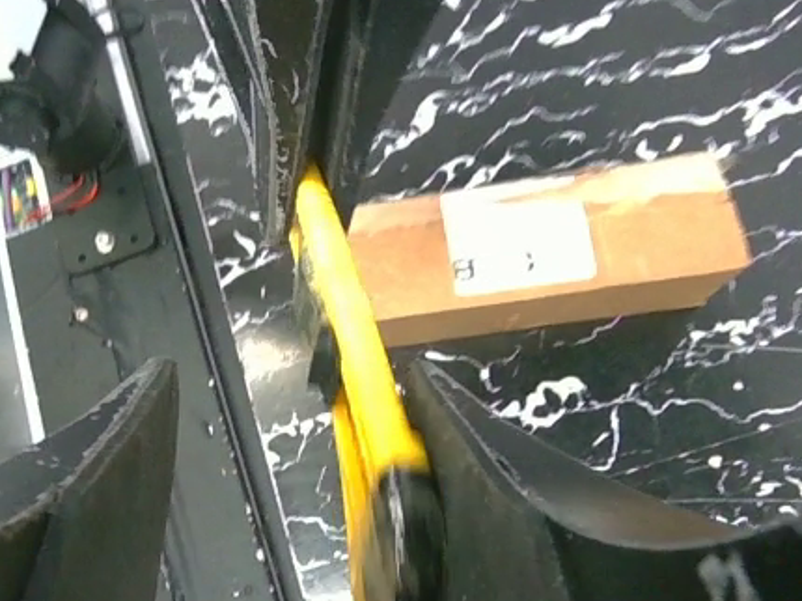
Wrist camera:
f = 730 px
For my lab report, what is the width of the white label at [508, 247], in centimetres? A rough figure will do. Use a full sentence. The white label at [508, 247] is roughly 5 centimetres across.
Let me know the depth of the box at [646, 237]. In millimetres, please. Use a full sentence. In camera coordinates, the box at [646, 237] has a depth of 401 millimetres.
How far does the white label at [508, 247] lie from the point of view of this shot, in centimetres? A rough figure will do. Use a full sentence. From the viewpoint of this photo, the white label at [508, 247] is 41 centimetres away.
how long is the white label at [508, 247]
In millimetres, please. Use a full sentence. In real life, the white label at [508, 247] is about 79 millimetres long.
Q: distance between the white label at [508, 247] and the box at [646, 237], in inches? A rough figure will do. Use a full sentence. The straight-line distance between the white label at [508, 247] and the box at [646, 237] is 3 inches.
